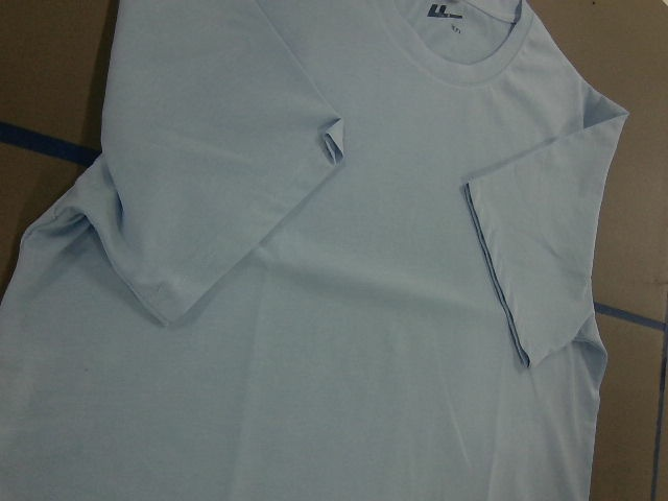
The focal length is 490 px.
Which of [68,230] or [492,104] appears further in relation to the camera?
[492,104]

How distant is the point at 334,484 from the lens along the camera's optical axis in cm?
33.2

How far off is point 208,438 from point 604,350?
40.6 centimetres

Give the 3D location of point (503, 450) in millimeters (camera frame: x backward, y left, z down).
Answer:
(-421, -147, 171)

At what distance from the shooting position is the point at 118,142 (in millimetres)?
266

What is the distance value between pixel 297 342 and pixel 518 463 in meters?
0.251

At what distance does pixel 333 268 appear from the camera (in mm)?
339

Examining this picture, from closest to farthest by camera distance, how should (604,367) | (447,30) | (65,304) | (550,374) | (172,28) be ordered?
(65,304) → (172,28) → (447,30) → (550,374) → (604,367)

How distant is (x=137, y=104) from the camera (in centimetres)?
27.4

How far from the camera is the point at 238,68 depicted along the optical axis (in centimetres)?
30.8

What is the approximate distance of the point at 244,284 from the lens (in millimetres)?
304

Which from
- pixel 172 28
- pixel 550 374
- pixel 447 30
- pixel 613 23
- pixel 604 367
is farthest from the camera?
pixel 613 23

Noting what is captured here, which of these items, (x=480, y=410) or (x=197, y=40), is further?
(x=480, y=410)

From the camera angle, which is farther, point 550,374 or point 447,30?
point 550,374

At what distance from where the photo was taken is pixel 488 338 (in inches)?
16.44

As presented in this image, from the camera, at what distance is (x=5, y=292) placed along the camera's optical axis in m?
0.238

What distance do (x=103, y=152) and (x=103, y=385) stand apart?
12.5cm

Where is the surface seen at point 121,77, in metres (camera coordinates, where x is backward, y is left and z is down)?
(-0.271, 0.119, -0.098)

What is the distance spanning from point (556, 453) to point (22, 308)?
458mm

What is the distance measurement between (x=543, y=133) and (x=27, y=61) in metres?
0.422

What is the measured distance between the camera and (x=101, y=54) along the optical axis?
0.875 feet

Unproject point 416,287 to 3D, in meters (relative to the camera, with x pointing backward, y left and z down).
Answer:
(-0.377, -0.064, 0.027)

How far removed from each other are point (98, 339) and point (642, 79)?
25.07 inches
